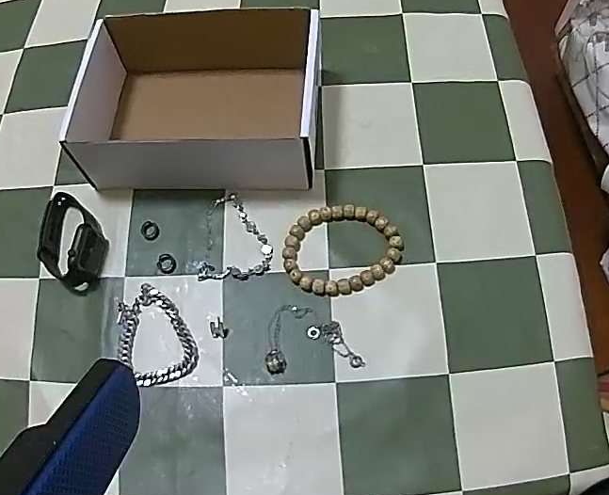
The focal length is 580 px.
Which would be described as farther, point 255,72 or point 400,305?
point 255,72

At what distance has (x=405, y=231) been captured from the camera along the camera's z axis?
41.1 cm

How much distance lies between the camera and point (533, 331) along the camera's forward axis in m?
0.377

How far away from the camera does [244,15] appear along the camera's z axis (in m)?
0.416

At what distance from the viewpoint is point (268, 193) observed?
430 mm

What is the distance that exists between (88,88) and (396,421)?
0.324 m

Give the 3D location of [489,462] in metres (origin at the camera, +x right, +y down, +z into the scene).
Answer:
(0.116, 0.142, 0.346)

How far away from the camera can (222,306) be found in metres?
0.401

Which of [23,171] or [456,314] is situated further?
[23,171]

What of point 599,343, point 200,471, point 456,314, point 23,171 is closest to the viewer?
point 200,471

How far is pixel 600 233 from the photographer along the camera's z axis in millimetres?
856

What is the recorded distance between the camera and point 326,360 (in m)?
0.381

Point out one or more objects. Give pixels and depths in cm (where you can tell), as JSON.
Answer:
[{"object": "green-and-white checkered table", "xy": [460, 424], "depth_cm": 35.8}, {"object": "black smart band", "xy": [72, 244]}, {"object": "wooden bead bracelet", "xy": [345, 248]}, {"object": "open white cardboard box", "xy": [195, 162], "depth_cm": 39.7}, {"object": "thin silver chain", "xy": [238, 241]}, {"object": "thick silver chain bracelet", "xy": [159, 335]}]

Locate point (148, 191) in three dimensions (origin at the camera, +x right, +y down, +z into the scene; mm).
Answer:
(-122, -42, 438)

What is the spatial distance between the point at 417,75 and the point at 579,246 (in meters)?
0.537

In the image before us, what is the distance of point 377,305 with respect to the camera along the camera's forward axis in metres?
0.393

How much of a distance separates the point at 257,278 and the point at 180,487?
0.155 m

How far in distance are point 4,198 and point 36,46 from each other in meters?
0.167
